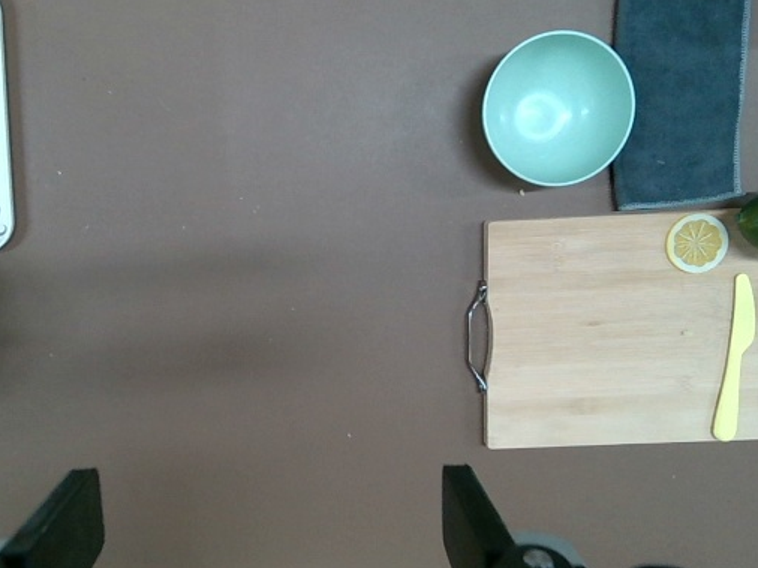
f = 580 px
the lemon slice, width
The lemon slice is approximately 0.057 m in width.
